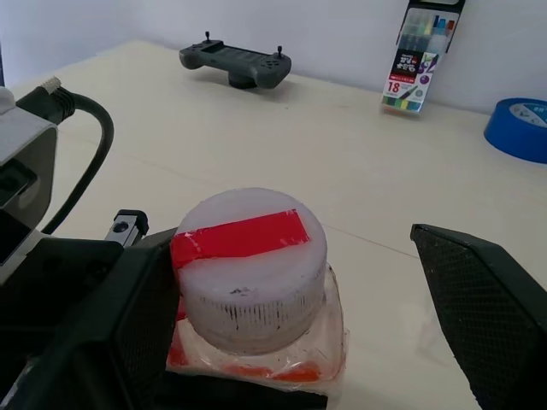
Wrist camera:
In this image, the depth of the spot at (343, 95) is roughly 60.6 centimetres.
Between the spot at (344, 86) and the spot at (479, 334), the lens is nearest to the spot at (479, 334).
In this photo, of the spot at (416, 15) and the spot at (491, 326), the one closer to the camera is the spot at (491, 326).
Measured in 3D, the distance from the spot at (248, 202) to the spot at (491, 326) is 6.1 centimetres.
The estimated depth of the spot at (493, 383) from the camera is 6.6 centimetres.
